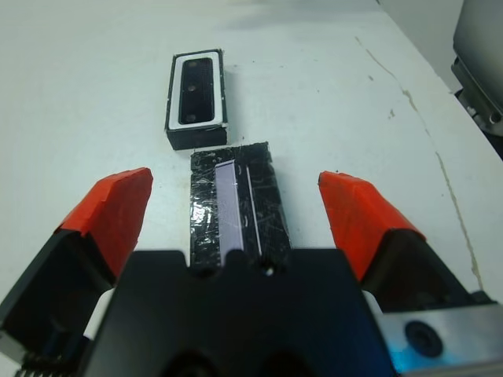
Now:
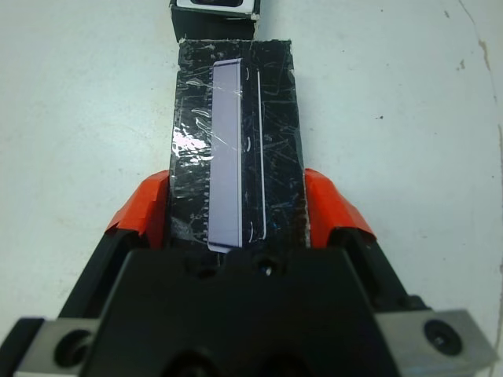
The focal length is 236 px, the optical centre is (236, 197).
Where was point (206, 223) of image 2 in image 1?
hidden
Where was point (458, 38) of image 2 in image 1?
[384, 94]
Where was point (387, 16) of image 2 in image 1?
[324, 94]
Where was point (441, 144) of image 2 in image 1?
[390, 180]
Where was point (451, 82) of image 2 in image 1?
[386, 130]
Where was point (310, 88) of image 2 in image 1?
[277, 160]
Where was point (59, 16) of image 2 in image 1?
[84, 147]
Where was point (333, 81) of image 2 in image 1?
[293, 151]
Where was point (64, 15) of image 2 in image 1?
[88, 146]
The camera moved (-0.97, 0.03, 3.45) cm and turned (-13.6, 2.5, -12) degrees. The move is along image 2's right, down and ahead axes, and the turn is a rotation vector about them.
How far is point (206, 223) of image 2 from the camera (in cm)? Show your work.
Same point in image 1: hidden, so can't triangulate
Depth ~ 9.9 cm
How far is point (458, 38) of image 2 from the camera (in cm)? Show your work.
Same point in image 1: (384, 94)
Lens distortion: too large to triangulate
Depth ~ 15.7 cm
